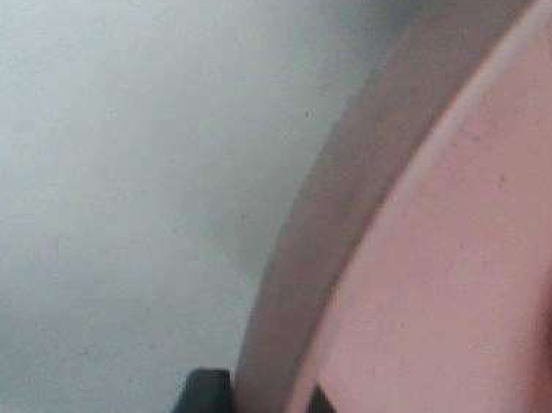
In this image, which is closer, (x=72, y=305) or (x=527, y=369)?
(x=527, y=369)

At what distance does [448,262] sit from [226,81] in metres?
0.125

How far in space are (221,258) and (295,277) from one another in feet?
0.534

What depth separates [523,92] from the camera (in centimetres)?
10.7

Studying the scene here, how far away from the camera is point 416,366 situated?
12.1 cm

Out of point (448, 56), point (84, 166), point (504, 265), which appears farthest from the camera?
point (84, 166)

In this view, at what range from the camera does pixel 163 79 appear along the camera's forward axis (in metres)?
0.213

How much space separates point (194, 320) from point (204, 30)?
0.320ft

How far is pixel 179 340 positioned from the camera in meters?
0.250

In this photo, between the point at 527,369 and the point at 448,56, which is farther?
the point at 527,369

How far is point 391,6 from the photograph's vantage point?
0.248 meters

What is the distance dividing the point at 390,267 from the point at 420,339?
17mm

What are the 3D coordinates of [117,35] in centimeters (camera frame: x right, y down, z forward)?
(-4.3, -4.7, 20.2)

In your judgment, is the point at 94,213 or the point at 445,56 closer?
the point at 445,56

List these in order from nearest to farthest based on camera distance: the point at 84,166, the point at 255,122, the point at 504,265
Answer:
the point at 504,265
the point at 84,166
the point at 255,122

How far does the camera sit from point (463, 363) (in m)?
0.128

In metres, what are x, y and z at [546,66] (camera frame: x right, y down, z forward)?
(0.038, -0.020, 0.107)

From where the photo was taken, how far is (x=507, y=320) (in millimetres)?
131

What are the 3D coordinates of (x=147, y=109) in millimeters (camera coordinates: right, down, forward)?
(-38, -28, 214)

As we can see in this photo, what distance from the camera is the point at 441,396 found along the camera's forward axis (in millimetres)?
127

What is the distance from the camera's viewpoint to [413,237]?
10.9 cm

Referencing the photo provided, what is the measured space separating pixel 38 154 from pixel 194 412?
0.124 metres

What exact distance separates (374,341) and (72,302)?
13.5 cm
